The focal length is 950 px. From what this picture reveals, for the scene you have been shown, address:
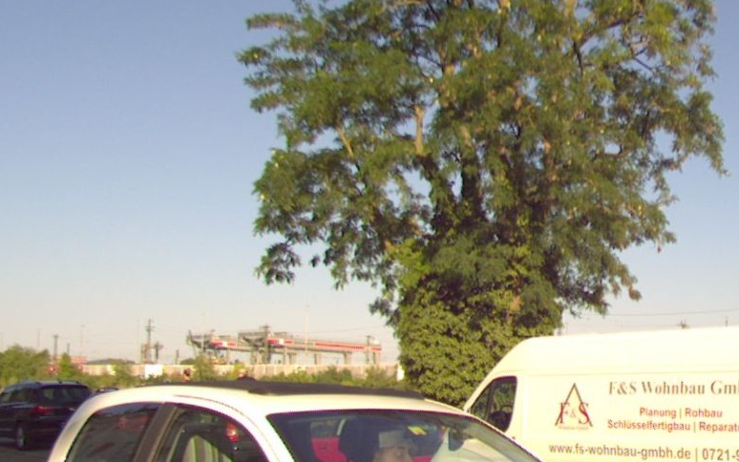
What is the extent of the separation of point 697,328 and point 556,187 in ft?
35.7

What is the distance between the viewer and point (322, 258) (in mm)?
25528

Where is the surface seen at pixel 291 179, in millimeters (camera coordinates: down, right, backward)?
(-1036, -1569, -21296)

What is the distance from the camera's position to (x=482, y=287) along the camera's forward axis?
71.8ft

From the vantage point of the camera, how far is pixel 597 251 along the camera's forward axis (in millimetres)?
20574

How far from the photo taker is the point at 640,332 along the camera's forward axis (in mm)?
9971

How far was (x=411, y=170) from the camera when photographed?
26088 millimetres

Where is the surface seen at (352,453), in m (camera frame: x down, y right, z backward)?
(0.98, -0.08, -4.37)

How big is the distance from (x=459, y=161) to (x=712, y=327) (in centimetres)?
1360

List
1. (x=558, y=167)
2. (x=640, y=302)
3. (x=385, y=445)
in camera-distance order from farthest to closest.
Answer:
1. (x=558, y=167)
2. (x=640, y=302)
3. (x=385, y=445)

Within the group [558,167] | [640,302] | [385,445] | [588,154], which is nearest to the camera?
[385,445]

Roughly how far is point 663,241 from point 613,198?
258cm

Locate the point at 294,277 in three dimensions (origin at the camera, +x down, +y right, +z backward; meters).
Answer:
(1.09, -1.69, -23.39)

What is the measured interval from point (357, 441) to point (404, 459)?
0.24 m

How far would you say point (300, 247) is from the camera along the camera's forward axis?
23.5 meters

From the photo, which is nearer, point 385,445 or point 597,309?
point 385,445

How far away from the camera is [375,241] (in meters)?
26.6

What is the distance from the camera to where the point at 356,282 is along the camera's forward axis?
78.1 feet

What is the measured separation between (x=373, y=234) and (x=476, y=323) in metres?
3.59

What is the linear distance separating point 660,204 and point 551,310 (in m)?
5.66

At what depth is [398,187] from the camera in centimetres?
2498

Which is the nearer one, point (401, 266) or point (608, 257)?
point (608, 257)

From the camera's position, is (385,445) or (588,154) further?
(588,154)
